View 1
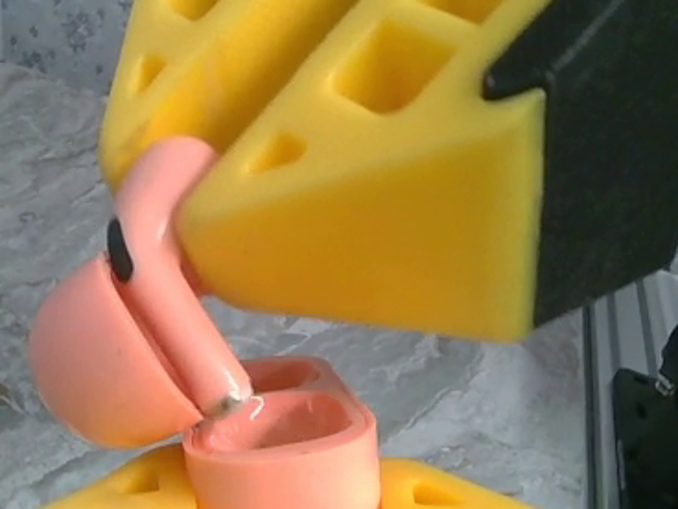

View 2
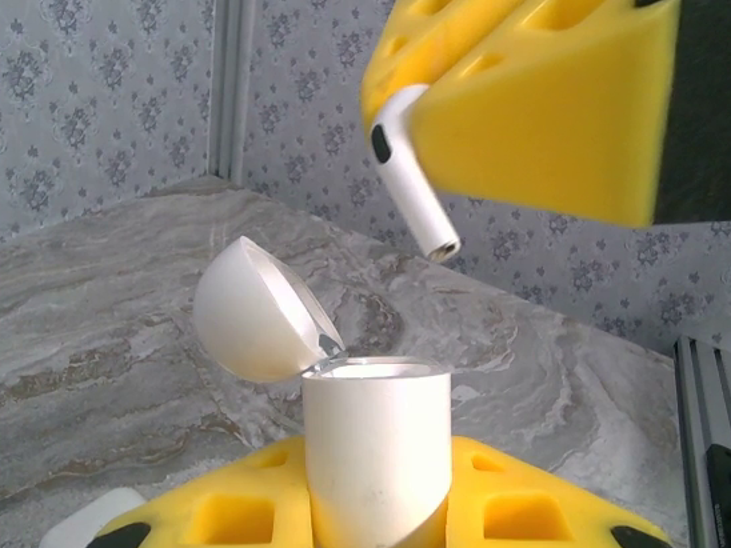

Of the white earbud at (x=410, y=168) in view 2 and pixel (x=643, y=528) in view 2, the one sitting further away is the white earbud at (x=410, y=168) in view 2.
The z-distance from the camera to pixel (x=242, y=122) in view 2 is 846 millimeters.
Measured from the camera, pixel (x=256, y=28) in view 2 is 777 millimeters away.
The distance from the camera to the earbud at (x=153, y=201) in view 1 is 78 millimeters.
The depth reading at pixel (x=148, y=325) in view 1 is 72 millimeters.
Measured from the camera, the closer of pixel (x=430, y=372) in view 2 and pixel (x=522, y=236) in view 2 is pixel (x=430, y=372) in view 2.
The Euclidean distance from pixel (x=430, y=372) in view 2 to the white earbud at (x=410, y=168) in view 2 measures 33 millimeters.
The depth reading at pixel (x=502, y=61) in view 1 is 65 millimeters.
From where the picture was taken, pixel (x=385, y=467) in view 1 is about 85 millimeters away.
